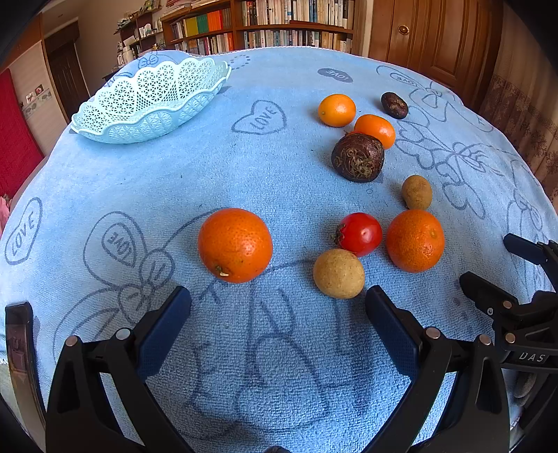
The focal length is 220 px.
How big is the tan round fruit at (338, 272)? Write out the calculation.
Actual span ≈ 2.5 cm
Opposite edges: (338, 248), (338, 298)
Span in the image = 298 - 248 = 50 px
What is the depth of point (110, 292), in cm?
10.6
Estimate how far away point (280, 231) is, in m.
0.14
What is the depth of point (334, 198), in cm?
15.1
